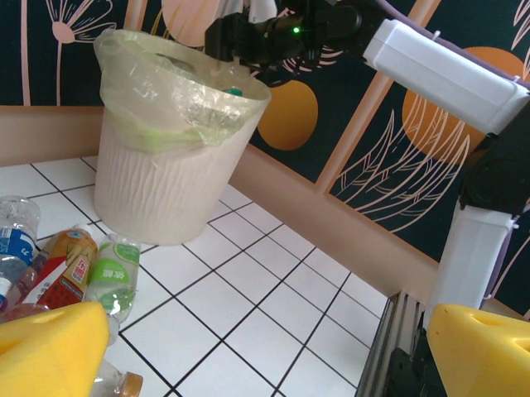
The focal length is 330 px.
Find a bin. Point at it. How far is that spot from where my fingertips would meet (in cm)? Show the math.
Where the fingertips would meet: pixel (268, 319), depth ≈ 9.4 cm
Bin: pixel (166, 182), depth ≈ 48.8 cm
Ahead = object depth − fingertip depth = 48.8 − 9.4 = 39.4 cm
Right of the fingertips ≈ -14.6 cm
Down from the fingertips ≈ -6.1 cm
Distance = √(ahead² + right² + down²) = √(39.4² + (-14.6)² + (-6.1)²) = 42.5 cm
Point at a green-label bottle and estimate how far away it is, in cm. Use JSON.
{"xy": [112, 277], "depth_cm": 41.9}
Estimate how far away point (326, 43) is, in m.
0.416
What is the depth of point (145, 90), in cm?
40.6
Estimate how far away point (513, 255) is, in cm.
67.4
